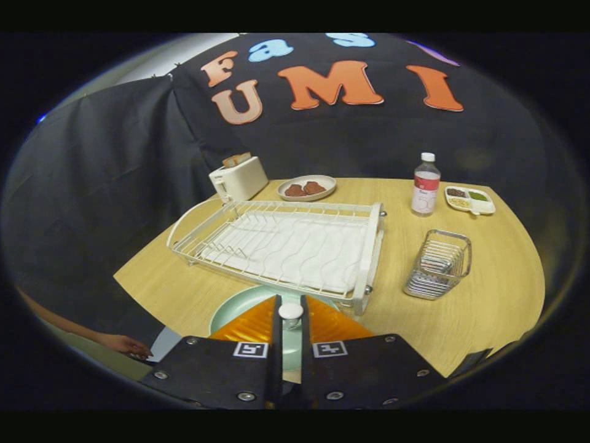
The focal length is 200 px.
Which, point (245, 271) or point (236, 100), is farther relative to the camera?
point (236, 100)

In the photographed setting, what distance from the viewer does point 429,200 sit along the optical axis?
0.38 meters

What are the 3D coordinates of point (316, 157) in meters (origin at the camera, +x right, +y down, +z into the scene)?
(0.080, -0.271, 0.712)

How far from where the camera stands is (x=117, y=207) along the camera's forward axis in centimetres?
74.7

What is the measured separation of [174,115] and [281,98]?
0.62m

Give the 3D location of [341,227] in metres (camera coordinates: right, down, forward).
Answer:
(0.103, 0.016, 0.437)

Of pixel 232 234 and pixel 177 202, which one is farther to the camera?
pixel 177 202

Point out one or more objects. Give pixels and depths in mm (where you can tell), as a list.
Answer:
- desk (476, 308)
- dish rack (286, 246): 431 mm
- white toaster (238, 178): 636 mm
- spoon (291, 311)
- small divided dish (471, 200)
- wire basket (438, 264)

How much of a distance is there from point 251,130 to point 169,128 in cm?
50.6

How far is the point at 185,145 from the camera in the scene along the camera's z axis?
35.48 inches

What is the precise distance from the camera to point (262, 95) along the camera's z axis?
2.052ft

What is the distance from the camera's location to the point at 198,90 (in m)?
0.70

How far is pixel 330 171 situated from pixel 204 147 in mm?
692

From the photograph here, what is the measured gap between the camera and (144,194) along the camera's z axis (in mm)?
882

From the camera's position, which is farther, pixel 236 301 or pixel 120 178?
pixel 120 178

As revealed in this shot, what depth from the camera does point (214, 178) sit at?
631 mm

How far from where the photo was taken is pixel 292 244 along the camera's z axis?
43.2cm

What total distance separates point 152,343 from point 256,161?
63.96 inches
